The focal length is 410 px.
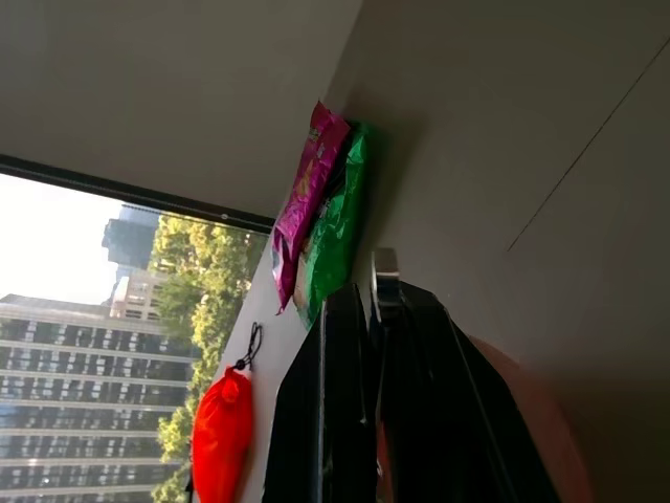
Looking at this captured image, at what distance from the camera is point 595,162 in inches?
5.43

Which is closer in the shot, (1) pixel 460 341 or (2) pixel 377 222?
(1) pixel 460 341

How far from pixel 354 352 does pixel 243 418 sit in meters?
0.419

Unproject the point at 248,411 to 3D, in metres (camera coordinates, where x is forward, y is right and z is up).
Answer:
(0.460, -0.090, -0.172)

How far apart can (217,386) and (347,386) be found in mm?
472

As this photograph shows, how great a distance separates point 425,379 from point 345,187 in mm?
248

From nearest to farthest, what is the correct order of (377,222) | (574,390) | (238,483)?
(574,390) → (377,222) → (238,483)

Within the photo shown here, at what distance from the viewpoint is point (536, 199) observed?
0.519ft

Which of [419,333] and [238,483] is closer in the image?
[419,333]

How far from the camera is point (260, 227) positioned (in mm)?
732

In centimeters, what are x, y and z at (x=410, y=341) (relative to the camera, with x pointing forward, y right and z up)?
(7.1, 1.4, -1.4)

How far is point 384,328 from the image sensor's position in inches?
2.90

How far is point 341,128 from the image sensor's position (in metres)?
0.315

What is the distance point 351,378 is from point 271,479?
0.060ft

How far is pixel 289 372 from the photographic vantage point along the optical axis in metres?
0.069

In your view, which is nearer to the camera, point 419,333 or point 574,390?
point 419,333

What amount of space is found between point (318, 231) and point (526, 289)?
19.0 cm

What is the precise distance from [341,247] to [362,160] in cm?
6.4

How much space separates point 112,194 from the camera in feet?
2.331

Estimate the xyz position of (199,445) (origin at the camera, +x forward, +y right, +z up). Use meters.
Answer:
(0.433, -0.136, -0.198)

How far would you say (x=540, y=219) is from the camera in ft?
0.504

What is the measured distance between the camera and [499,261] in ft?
0.551

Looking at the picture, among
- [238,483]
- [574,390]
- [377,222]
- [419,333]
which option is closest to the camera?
[419,333]
